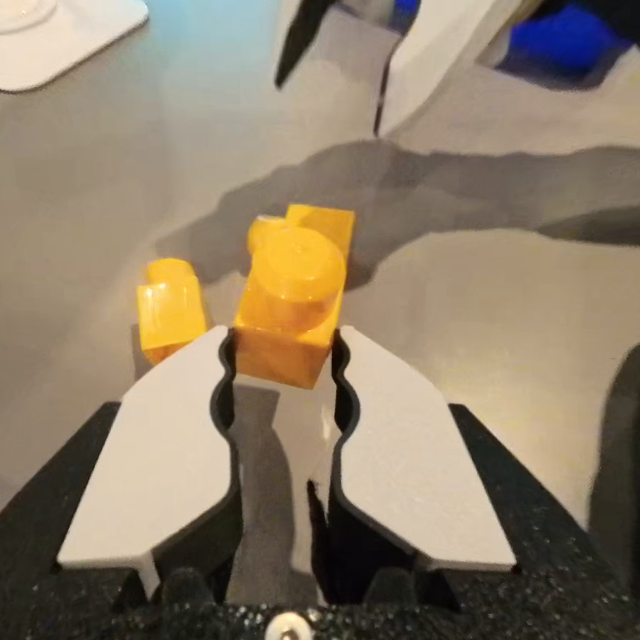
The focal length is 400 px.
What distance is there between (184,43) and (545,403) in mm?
410

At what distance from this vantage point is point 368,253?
266 mm

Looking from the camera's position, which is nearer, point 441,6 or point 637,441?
point 441,6

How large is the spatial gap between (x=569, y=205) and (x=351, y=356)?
10.16 inches

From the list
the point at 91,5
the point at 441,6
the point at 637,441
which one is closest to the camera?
the point at 441,6

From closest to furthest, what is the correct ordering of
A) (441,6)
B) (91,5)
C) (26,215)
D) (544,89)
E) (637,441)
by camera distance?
1. (441,6)
2. (637,441)
3. (26,215)
4. (544,89)
5. (91,5)

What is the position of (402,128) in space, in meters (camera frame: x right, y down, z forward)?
(0.028, -0.067, 0.157)

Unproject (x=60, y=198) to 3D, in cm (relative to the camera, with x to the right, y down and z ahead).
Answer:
(-18.0, -8.1, 27.3)

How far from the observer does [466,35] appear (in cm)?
14.0

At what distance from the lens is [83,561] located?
55 mm

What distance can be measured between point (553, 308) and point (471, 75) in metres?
0.231

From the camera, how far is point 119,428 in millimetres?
81

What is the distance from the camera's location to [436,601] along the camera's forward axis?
0.201ft

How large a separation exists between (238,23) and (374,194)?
0.246 metres

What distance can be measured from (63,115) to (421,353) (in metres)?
0.328

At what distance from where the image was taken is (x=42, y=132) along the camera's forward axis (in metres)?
0.309

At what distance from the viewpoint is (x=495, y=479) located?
0.076 metres

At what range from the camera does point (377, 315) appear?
0.241 meters

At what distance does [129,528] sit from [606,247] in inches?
12.36

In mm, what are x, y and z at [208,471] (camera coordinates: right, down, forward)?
(-21, 29, 73)

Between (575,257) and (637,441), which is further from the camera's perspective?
(575,257)

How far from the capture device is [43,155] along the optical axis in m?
0.295
